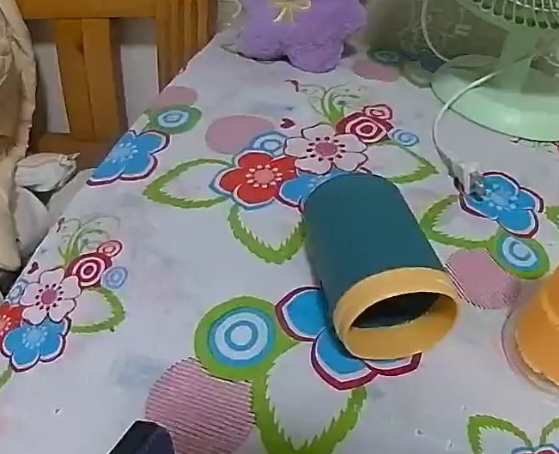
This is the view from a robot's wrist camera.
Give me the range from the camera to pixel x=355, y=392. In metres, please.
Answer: 0.266
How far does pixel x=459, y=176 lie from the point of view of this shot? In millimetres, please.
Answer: 414
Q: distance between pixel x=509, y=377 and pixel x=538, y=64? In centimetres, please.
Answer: 48.4
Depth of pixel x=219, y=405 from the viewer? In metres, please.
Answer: 0.259
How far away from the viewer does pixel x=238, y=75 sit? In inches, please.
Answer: 21.6
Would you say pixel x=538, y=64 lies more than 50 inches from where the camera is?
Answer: no
